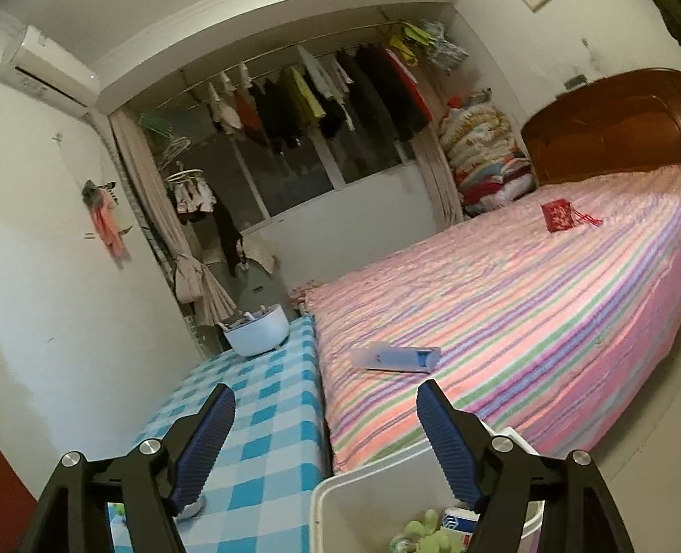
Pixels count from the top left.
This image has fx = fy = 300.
Between the bin at (356, 537) and the pale flat box at (395, 358), the more distant from the lens is the pale flat box.
From the lens, the striped bed at (547, 317) is about 0.42 metres away.
Seen from the camera, the red pouch at (559, 216) lies at a depth of 0.80 metres.
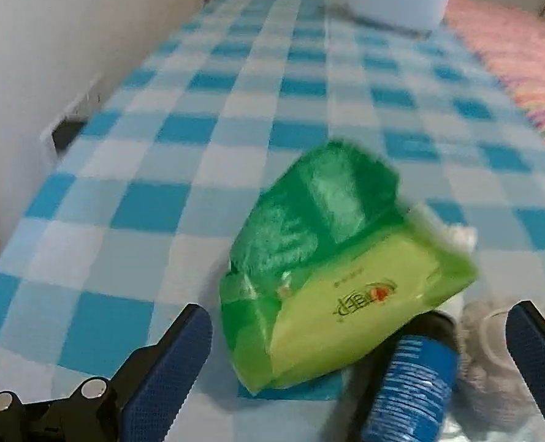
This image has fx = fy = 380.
Between the blue checked table at (294, 100) and the white lacy ball at (490, 375), the more distant from the lens is the blue checked table.
From the lens, the blue label at (404, 400) is about 0.14 metres away.
Seen from the camera, the green wipes packet at (331, 259) lies at a depth of 0.19 metres.
